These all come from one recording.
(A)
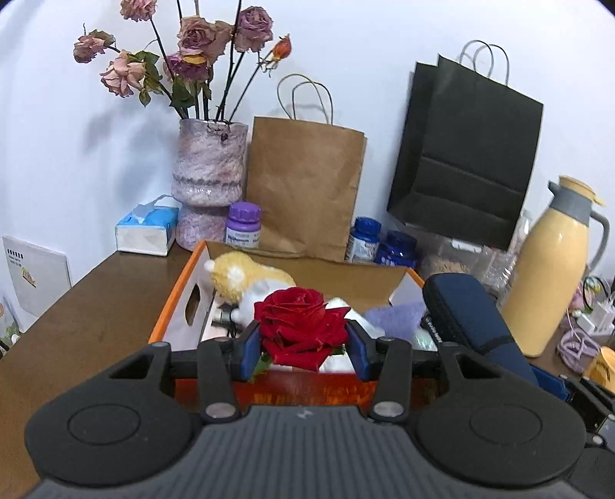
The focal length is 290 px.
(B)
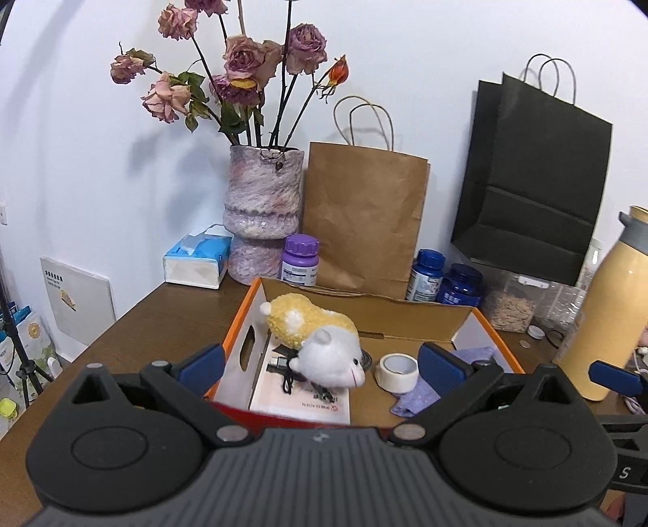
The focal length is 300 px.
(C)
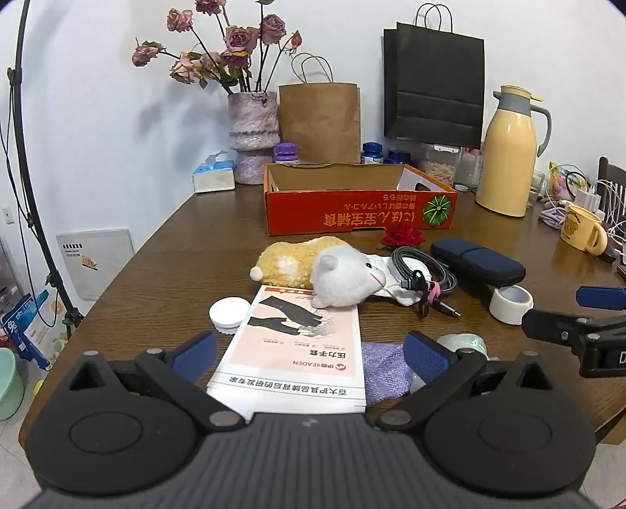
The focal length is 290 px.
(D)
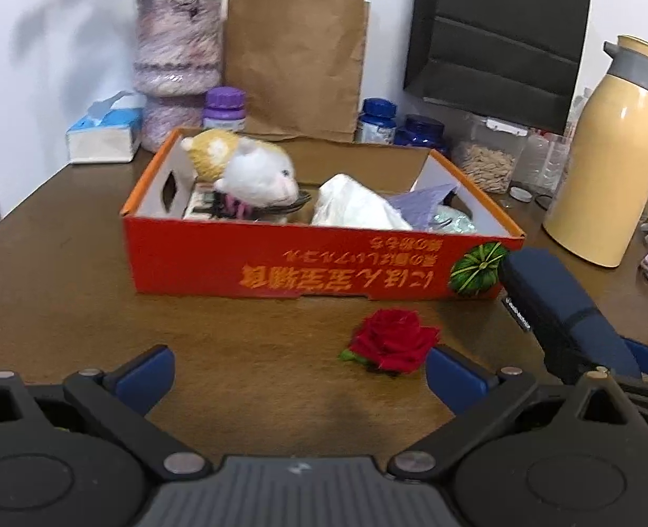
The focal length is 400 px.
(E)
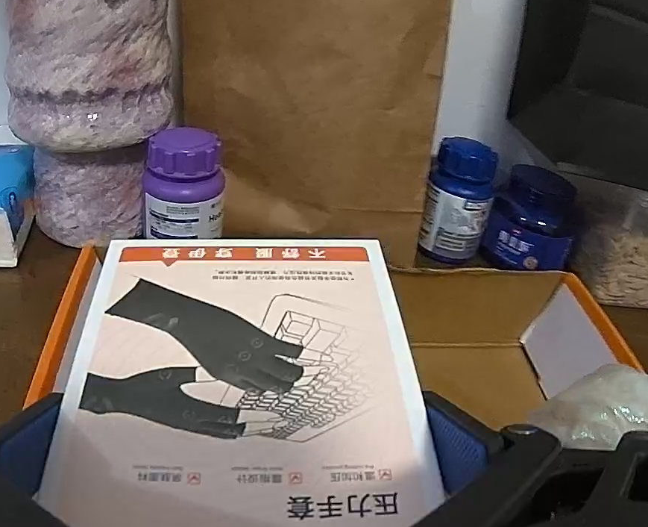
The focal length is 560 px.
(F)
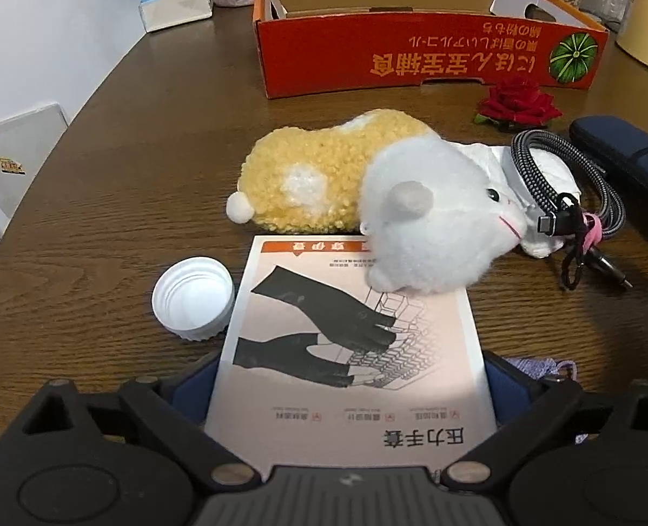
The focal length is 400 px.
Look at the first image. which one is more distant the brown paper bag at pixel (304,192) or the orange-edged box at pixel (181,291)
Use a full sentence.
For the brown paper bag at pixel (304,192) versus the orange-edged box at pixel (181,291), the deeper object is the brown paper bag.
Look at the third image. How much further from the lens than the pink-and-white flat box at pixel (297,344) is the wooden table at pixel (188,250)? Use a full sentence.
Along the depth axis, the wooden table at pixel (188,250) lies beyond the pink-and-white flat box at pixel (297,344) by 21.0 centimetres.
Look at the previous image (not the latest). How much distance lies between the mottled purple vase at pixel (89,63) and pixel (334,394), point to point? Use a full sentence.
The mottled purple vase at pixel (89,63) and pixel (334,394) sit about 30.4 centimetres from each other.
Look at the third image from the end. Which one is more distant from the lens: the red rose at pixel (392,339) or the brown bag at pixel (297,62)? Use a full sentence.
Of the red rose at pixel (392,339) and the brown bag at pixel (297,62), the camera is farther from the brown bag.
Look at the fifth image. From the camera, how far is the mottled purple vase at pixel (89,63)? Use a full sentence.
The z-distance from the camera to the mottled purple vase at pixel (89,63) is 33.4 centimetres.
